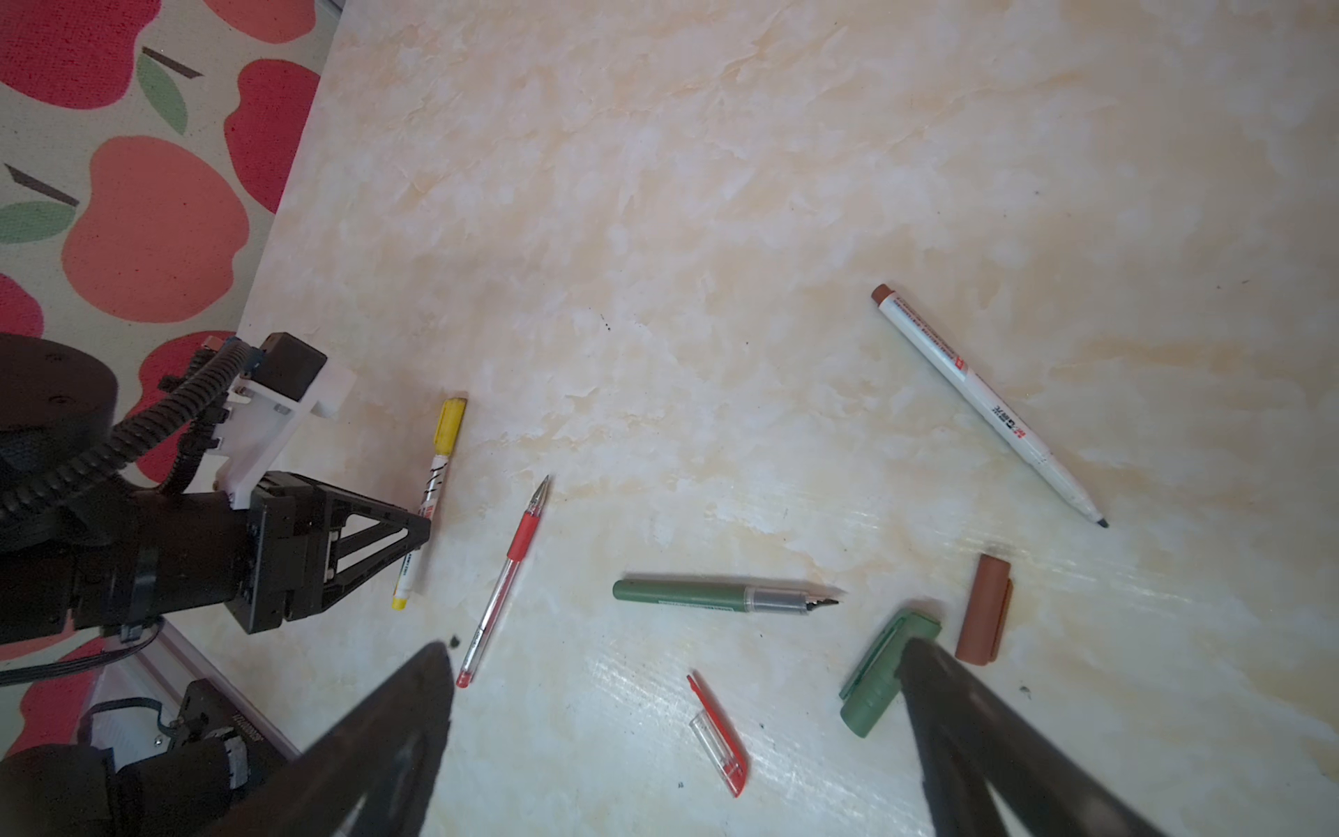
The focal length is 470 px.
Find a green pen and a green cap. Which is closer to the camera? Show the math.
Green pen: at (690, 594), depth ≈ 24.8 cm
Green cap: at (872, 687), depth ≈ 20.4 cm
Comparison: 20.4 < 24.8
Closer: green cap
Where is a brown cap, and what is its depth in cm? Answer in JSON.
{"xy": [992, 588], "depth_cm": 19.4}
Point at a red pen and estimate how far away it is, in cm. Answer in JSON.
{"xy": [518, 550], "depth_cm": 30.3}
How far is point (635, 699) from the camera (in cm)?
25.9
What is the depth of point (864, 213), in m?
0.256
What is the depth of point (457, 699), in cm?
31.0
